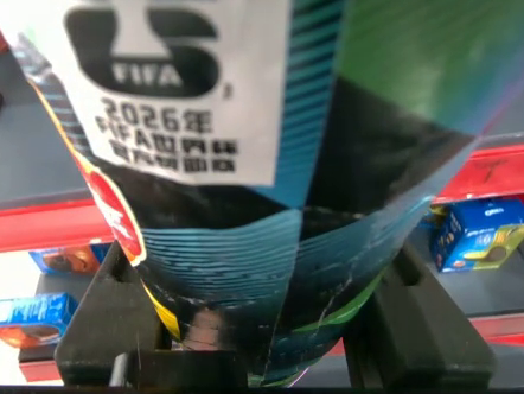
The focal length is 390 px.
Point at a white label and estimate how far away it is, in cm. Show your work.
Location: (166, 55)
Edge pixels: (58, 75), (283, 75)
Size in the image = 283 - 58 = 225 px
Real size ~ 2.2 cm
Distance = focal length * real size / size in the image = 390 * 2.2 / 225 = 3.8 cm
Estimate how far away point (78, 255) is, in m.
0.644
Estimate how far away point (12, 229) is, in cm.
31.5
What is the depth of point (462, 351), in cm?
6.9
